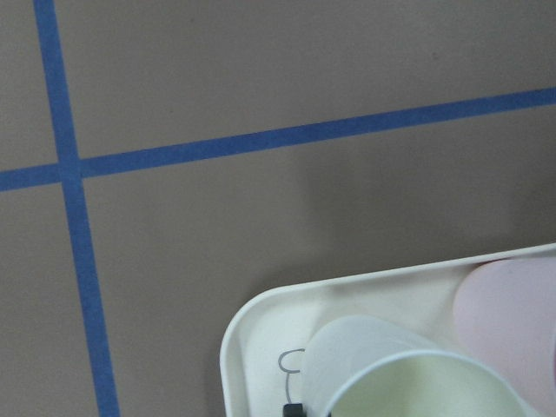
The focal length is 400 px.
The spot at pixel <119, 69> closer than 0.28 metres to the lens? Answer yes or no.

Yes

Not the pixel distance, the real one: how far is the spot at pixel <166, 384> from the spot at pixel <439, 155>?

About 0.193 metres

How long would a straight line from the spot at pixel <467, 58> to the spot at pixel <119, 69> be?

About 0.194 metres

